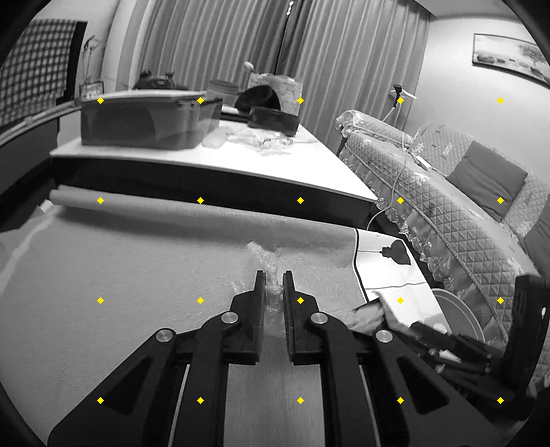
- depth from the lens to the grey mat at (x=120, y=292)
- 180 millimeters.
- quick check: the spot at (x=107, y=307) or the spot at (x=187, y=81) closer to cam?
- Closer: the spot at (x=107, y=307)
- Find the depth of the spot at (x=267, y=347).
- Its depth is about 185 millimeters.
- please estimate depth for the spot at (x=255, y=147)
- 360 millimeters from the camera.
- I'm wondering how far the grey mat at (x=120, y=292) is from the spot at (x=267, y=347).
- That's roughly 171 millimeters.
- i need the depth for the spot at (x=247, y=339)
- 68 millimeters or so.
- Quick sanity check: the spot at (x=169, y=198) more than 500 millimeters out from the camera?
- No
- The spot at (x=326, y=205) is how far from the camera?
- I'd say 303 millimeters.
